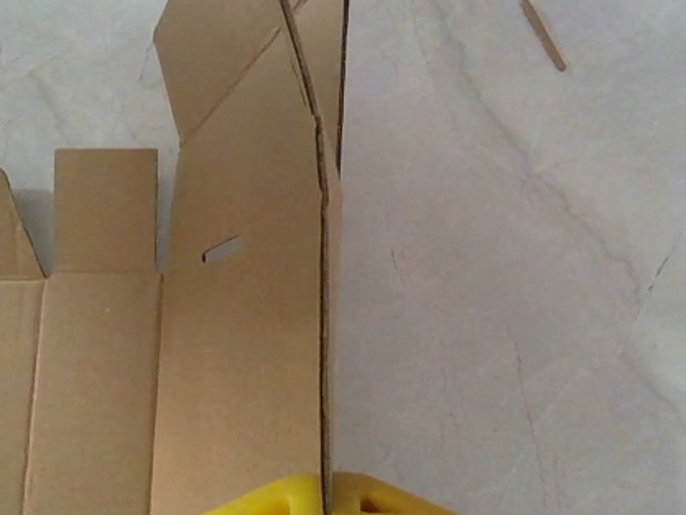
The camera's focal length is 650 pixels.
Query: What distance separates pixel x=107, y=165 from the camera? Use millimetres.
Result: That's 259 millimetres.
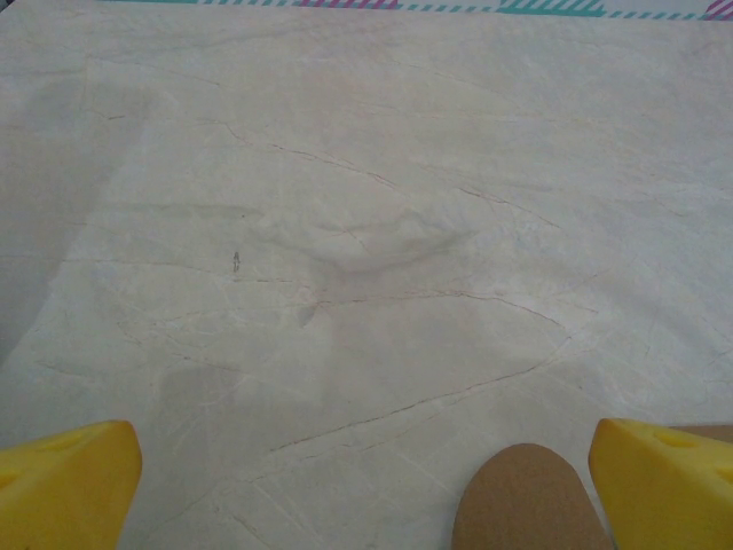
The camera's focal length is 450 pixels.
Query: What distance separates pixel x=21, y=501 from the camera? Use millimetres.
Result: That's 64 millimetres.
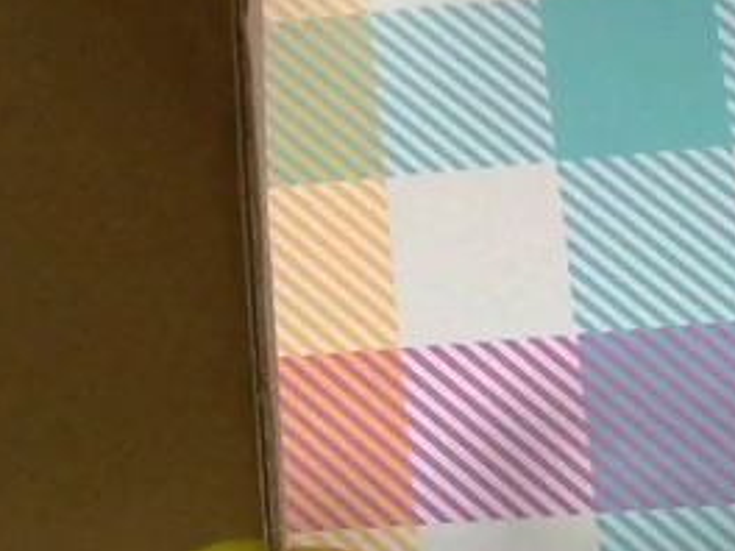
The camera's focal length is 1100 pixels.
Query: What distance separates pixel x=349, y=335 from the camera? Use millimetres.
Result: That's 559 millimetres.
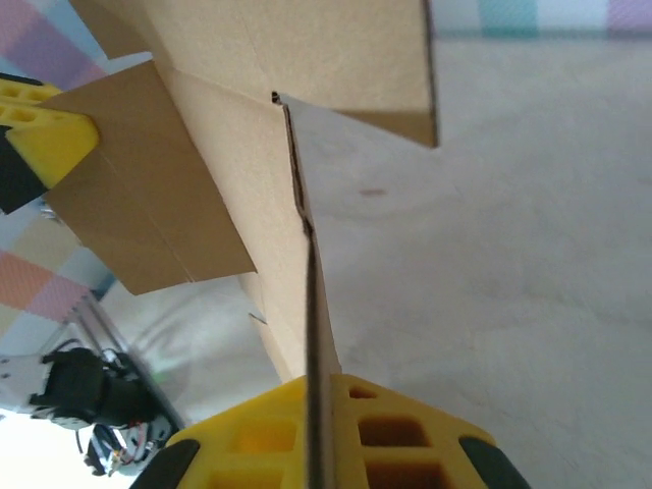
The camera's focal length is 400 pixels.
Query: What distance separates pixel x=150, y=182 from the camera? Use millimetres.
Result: That's 238 millimetres.
